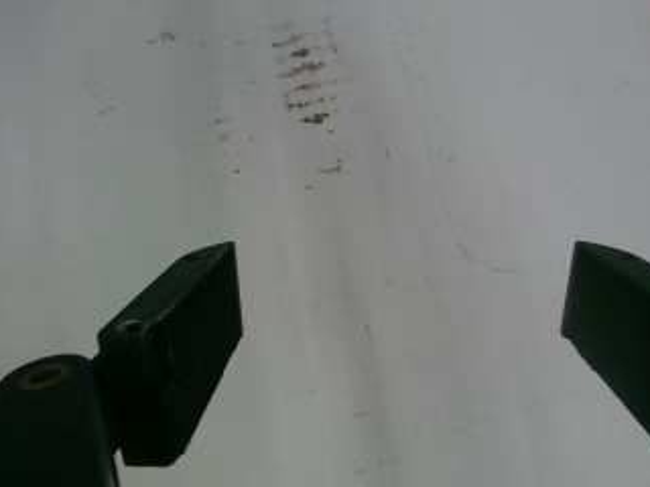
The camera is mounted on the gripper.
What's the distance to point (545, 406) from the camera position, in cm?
I'd estimate 23.3 cm.
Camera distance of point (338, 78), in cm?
Depth: 27.1 cm.
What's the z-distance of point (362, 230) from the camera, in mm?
I'd estimate 251 mm.
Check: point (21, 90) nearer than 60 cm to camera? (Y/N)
Y
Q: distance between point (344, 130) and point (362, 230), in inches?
Around 2.4 in.
